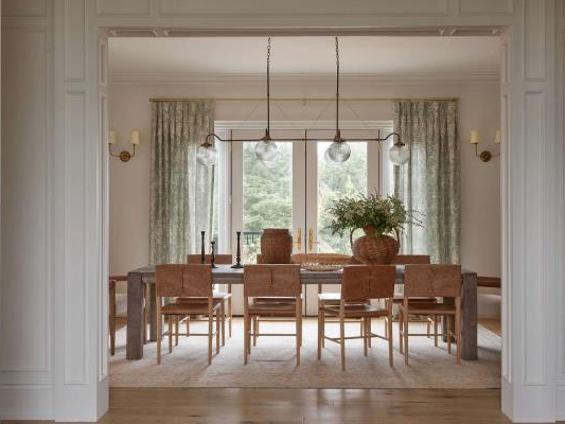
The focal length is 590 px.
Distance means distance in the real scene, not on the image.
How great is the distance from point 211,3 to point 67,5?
88 centimetres

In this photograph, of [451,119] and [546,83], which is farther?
[451,119]

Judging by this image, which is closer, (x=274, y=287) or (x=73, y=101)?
(x=73, y=101)

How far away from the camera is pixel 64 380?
11.8ft

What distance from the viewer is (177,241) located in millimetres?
7224

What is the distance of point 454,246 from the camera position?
23.4ft

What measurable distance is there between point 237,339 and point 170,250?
1.70 meters

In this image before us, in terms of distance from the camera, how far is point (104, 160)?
12.1 feet

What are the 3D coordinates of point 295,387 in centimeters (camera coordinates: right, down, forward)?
(9, 130, 434)

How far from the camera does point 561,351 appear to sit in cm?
359

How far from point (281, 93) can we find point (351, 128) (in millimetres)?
980

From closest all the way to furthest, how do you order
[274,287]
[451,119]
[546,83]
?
[546,83]
[274,287]
[451,119]

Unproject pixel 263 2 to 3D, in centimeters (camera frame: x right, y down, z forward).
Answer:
(-12, -130, 363)

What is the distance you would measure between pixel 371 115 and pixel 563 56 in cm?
375

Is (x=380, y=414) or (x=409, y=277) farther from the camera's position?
(x=409, y=277)

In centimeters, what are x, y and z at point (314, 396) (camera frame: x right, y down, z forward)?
(22, 130, 411)

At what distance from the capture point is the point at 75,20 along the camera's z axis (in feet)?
11.8

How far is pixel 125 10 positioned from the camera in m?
3.63

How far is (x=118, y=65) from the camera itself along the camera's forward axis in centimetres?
688

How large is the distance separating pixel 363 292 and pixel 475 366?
1.16m

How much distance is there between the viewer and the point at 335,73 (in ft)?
23.5

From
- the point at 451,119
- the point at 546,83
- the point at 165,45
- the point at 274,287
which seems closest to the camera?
the point at 546,83

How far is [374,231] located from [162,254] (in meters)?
3.00
